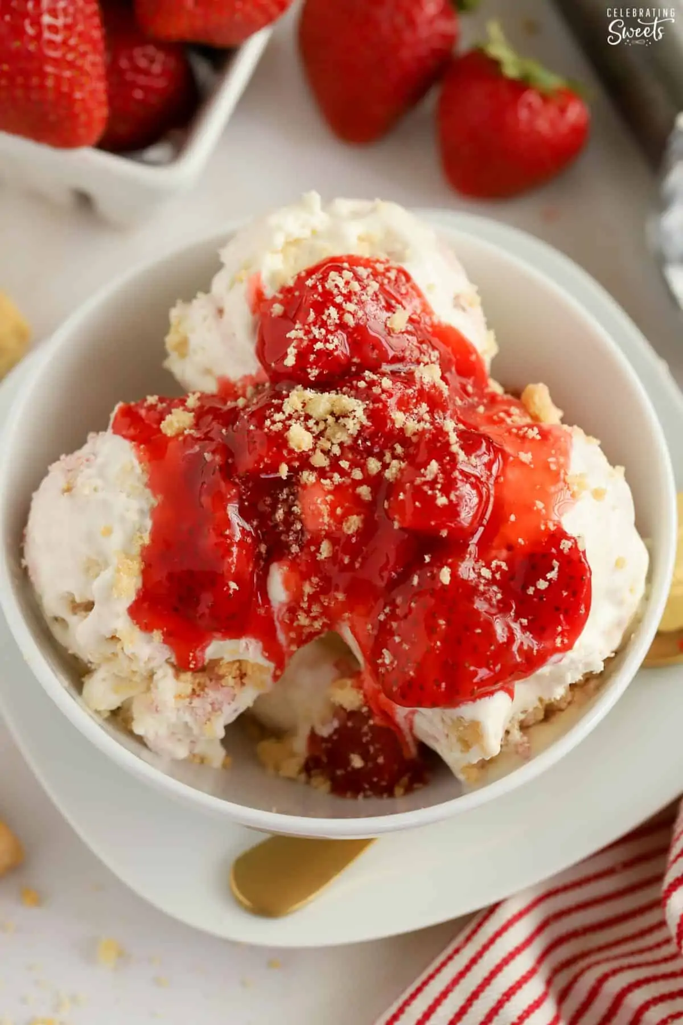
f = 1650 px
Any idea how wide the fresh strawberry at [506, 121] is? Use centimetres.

3.6 centimeters

